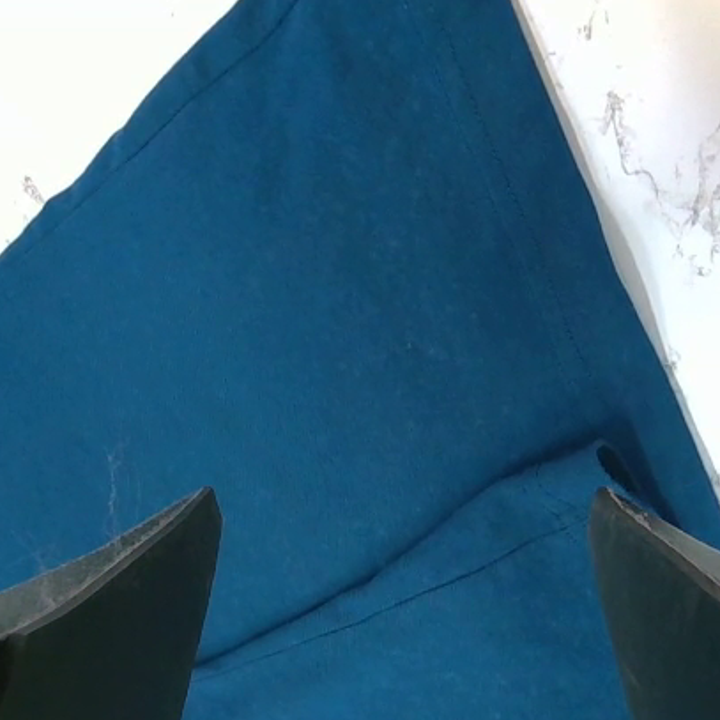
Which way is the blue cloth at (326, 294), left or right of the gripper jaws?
That's left.

